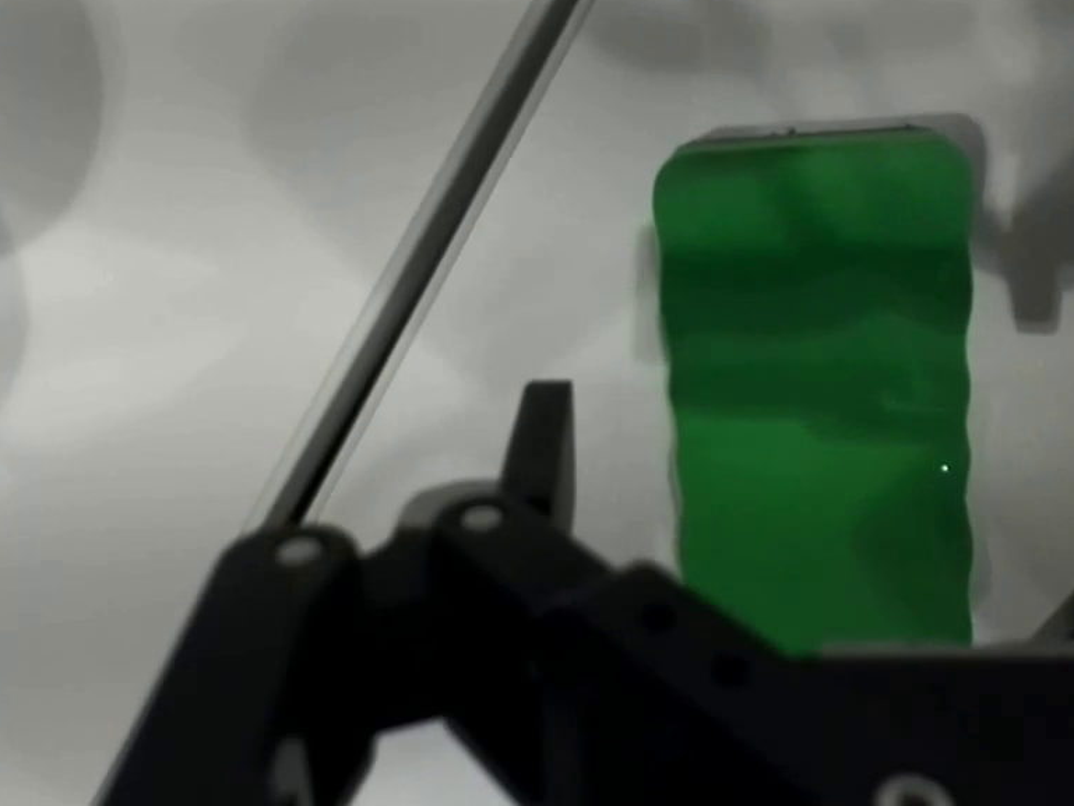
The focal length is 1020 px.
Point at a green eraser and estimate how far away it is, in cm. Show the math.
Location: (820, 386)
Edge pixels: (668, 389), (969, 383)
Apparent size = √((969 - 668)² + (389 - 383)²) = 301 px
Real size ≈ 5.7 cm
Distance from the camera = focal length · real size / apparent size = 1020 · 5.7 / 301 = 19.3 cm
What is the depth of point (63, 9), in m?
0.215
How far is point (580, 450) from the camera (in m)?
0.223
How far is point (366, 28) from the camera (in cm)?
20.7
